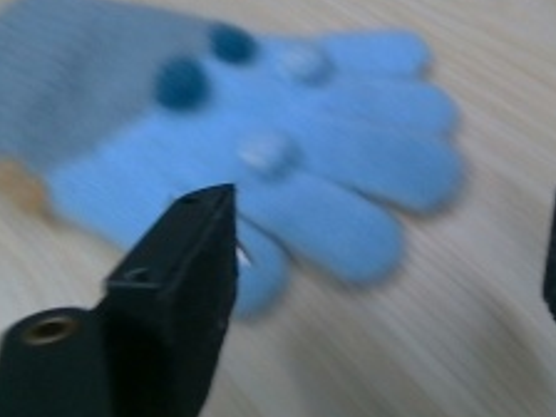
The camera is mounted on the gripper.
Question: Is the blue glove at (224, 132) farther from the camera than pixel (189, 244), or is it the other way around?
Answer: the blue glove at (224, 132)

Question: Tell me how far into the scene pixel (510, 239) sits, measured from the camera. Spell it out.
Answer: one hundred twenty-five millimetres

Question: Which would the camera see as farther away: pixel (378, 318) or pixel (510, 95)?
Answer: pixel (510, 95)

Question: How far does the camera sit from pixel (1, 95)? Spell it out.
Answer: one hundred fifty-five millimetres

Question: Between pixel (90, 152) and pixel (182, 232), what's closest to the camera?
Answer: pixel (182, 232)

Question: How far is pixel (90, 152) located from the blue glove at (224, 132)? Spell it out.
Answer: thirty-four millimetres

